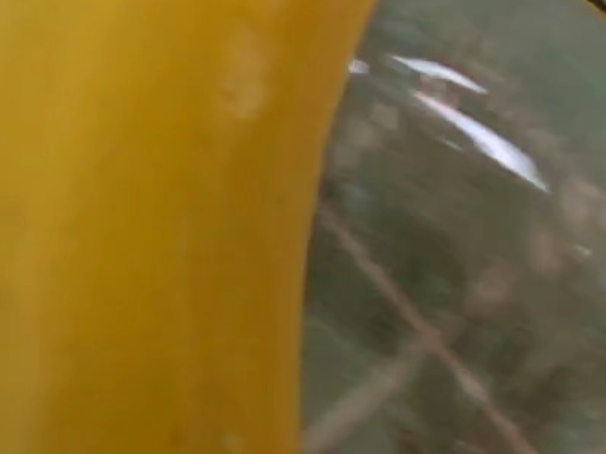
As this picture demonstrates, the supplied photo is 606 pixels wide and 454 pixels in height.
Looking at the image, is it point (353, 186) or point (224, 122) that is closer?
point (224, 122)

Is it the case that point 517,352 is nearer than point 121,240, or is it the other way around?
point 121,240

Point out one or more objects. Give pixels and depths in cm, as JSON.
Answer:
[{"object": "banana", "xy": [134, 212], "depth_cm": 9.5}]

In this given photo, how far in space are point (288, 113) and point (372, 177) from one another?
0.619 feet

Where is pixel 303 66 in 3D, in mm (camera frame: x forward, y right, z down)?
(105, 0, -12)

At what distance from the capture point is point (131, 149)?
9.6 centimetres

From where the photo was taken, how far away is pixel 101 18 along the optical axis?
0.098 m

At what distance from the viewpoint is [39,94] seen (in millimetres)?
96

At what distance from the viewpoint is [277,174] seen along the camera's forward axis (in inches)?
4.07

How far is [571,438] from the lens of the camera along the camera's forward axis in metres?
0.292

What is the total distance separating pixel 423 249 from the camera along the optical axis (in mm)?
292

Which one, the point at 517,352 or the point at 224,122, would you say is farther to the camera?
the point at 517,352

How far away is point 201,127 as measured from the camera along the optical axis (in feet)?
0.321

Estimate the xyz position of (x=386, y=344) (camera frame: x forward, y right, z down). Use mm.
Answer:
(284, 17, 24)

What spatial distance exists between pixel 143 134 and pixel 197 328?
0.047 ft

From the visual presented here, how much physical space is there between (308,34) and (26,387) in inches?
1.39

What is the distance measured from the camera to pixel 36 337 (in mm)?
93

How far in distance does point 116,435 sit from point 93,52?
1.09 inches
